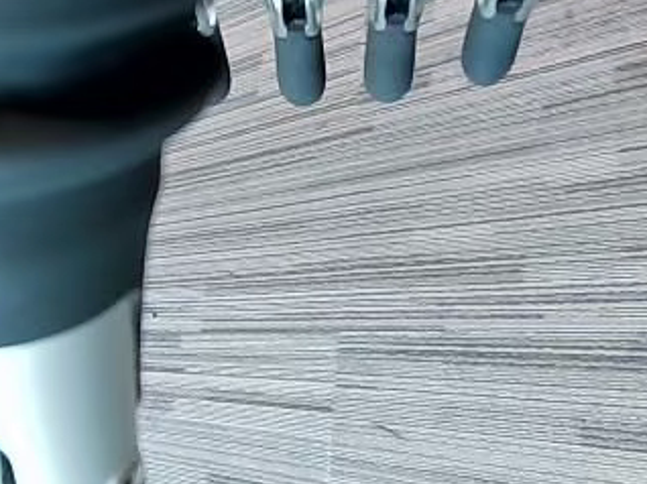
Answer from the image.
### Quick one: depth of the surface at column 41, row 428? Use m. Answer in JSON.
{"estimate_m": 0.066}

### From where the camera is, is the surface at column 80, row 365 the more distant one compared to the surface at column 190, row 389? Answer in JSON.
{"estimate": false}

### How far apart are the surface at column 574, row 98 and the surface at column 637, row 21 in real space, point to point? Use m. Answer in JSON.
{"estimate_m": 0.097}

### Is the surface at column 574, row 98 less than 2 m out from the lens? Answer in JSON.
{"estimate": true}

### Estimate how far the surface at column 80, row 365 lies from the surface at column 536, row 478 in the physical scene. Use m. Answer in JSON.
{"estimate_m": 0.690}

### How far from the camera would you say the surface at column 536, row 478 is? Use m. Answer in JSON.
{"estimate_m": 0.674}

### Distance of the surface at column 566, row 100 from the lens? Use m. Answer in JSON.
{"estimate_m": 0.734}

